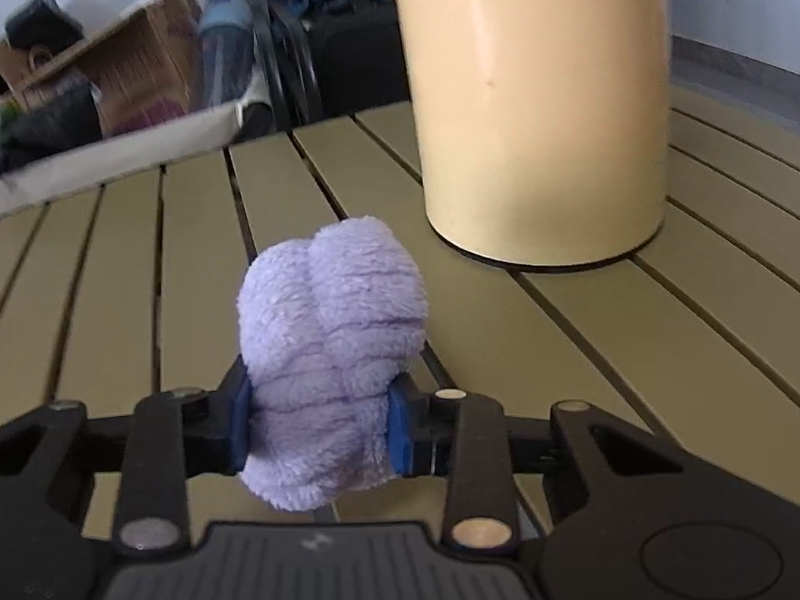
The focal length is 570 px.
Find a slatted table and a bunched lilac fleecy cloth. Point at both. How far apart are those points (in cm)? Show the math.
Slatted table: pixel (697, 371), depth ≈ 18.2 cm
Bunched lilac fleecy cloth: pixel (329, 371), depth ≈ 11.9 cm
Gap in the image plane ≈ 14.9 cm
Depth gap = 18.2 - 11.9 = 6.3 cm
Straight-line distance = √(gap in the image plane² + depth gap²) = √(14.9² + 6.3²) = 16.2 cm
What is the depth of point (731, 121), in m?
0.35
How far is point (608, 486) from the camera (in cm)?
6.2
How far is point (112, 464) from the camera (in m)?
0.09
